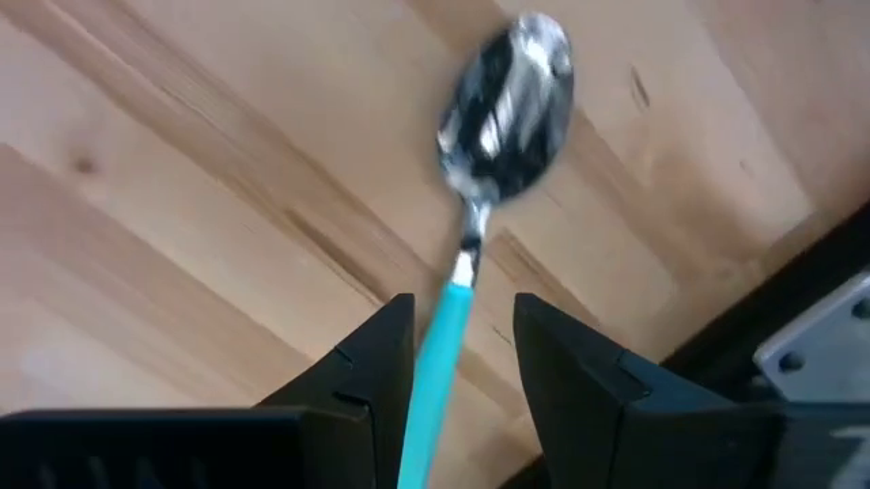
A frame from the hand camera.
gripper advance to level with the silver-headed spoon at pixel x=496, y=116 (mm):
40
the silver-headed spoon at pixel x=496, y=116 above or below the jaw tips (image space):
above
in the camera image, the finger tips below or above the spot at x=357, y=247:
below
